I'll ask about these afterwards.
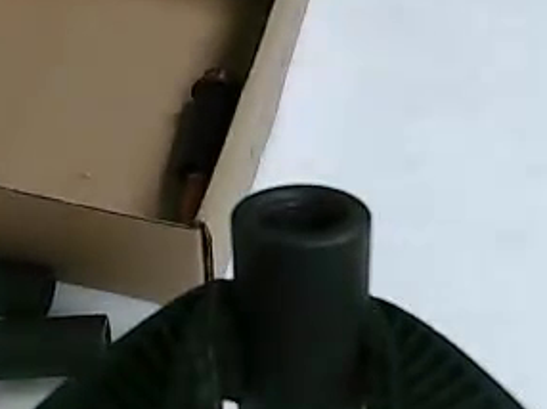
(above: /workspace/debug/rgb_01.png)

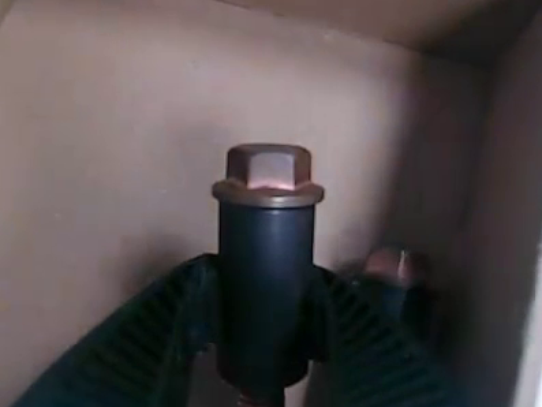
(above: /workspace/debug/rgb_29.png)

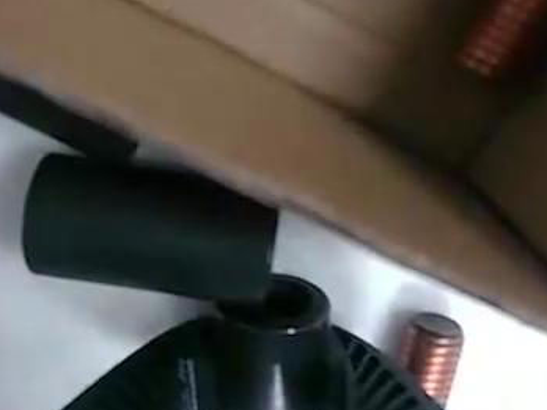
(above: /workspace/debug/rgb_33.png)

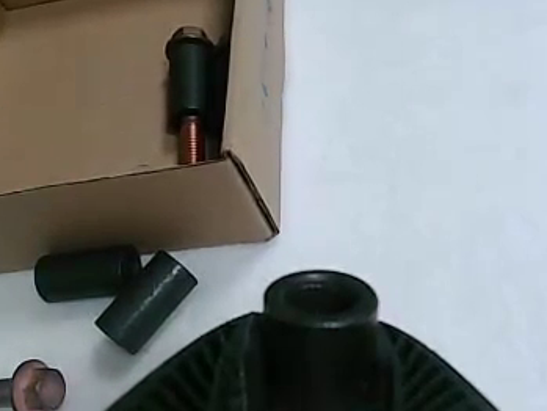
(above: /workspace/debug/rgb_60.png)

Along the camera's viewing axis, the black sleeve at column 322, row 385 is 12 cm out.
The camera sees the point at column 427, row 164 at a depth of 26 cm.
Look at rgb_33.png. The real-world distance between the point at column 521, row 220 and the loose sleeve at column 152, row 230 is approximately 4 cm.
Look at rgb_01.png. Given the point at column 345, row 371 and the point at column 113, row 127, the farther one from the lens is the point at column 113, row 127.
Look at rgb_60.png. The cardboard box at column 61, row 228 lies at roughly 26 cm from the camera.
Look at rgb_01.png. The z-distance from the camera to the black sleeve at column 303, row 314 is 12 cm.
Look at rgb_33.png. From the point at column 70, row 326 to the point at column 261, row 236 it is 4 cm.
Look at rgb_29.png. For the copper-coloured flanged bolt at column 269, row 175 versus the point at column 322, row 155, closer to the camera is the copper-coloured flanged bolt at column 269, row 175.
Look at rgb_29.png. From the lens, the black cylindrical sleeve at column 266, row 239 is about 12 cm away.
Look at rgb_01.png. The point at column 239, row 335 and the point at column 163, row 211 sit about 18 cm from each other.
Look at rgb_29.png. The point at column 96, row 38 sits 17 cm from the camera.
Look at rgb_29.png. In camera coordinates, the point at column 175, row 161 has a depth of 16 cm.
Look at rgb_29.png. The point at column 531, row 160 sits 12 cm from the camera.
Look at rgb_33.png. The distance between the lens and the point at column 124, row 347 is 11 cm.
